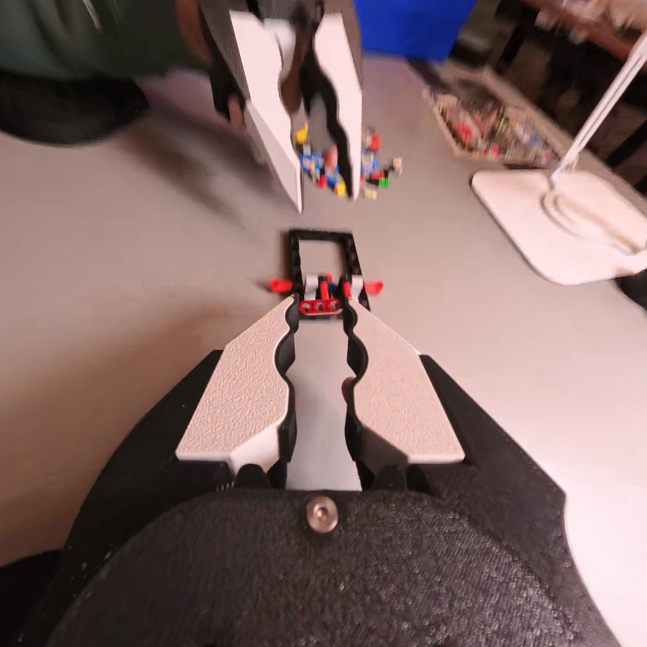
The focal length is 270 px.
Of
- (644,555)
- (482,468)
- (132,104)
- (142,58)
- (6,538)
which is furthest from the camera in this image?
(132,104)

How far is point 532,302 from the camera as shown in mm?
247

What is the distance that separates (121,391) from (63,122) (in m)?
0.251

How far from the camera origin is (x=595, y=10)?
1.267 meters

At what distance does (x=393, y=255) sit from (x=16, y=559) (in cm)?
28.5

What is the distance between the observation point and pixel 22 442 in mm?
136

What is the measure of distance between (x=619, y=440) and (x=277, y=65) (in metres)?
0.335

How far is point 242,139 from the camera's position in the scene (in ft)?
0.961

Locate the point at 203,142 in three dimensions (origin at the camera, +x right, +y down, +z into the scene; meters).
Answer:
(-0.123, -0.186, 0.279)

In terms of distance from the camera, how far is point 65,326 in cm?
16.8

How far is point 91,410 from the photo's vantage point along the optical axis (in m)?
0.148

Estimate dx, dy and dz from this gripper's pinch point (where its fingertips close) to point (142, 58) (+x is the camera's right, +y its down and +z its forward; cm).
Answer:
(-15.8, -21.7, 8.4)

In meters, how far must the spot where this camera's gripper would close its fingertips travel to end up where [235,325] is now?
0.072

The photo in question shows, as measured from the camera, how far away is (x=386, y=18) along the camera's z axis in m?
0.433

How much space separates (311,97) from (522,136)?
1.318ft

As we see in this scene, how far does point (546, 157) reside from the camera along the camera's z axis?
0.395 m

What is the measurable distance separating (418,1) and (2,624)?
739 mm

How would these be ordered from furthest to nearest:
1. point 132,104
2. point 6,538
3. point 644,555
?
1. point 132,104
2. point 644,555
3. point 6,538

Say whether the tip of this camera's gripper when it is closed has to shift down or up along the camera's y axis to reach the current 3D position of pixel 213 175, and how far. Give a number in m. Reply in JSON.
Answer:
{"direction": "up", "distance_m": 0.126}

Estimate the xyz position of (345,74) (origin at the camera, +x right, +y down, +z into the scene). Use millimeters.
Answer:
(15, -163, 178)

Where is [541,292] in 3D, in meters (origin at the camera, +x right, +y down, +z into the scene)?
(0.204, -0.029, 0.254)

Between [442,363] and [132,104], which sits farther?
[132,104]

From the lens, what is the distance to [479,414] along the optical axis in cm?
7.3

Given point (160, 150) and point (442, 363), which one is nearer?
point (442, 363)

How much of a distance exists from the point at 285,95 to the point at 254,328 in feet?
0.687

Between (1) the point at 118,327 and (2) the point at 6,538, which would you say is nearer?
(2) the point at 6,538

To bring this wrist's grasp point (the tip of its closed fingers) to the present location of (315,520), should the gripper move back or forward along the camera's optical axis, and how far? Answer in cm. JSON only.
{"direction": "back", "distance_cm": 10.1}
